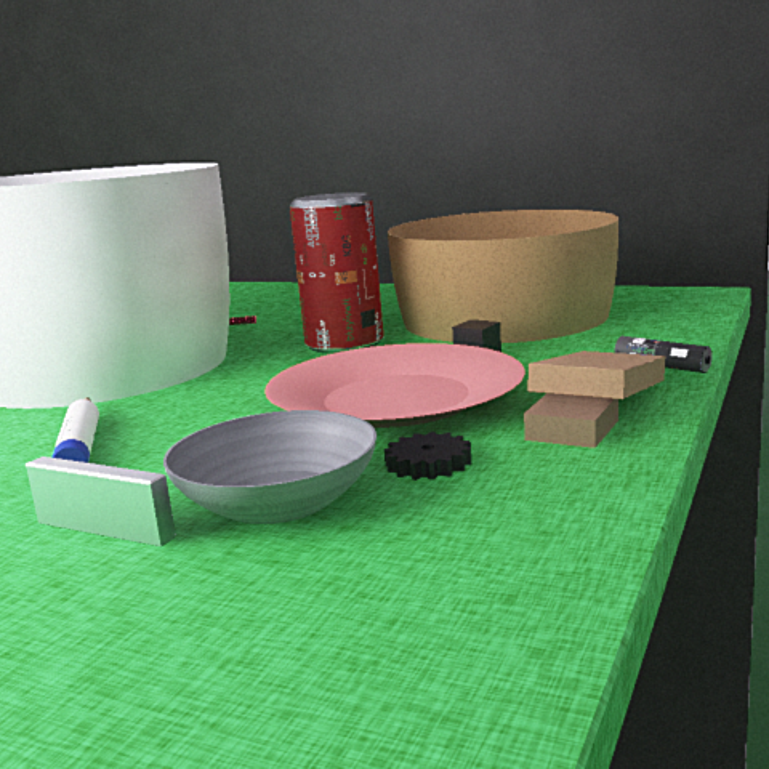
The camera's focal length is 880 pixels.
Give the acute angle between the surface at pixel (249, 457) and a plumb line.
About 46°.
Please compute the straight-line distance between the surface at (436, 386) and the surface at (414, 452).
About 0.132 m.
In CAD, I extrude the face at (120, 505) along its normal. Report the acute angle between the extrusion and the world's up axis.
About 90°.
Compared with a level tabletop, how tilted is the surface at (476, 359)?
About 18°.
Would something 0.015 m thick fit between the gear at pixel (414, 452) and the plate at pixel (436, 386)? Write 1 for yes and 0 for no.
0
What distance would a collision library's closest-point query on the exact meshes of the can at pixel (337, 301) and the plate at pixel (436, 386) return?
About 0.054 m.
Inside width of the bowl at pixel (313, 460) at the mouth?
About 0.100 m.
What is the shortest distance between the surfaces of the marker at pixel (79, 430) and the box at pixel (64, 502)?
About 0.051 m.
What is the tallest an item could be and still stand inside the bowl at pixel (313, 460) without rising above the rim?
About 0.027 m.
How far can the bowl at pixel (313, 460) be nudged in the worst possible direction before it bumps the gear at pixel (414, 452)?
About 0.016 m.
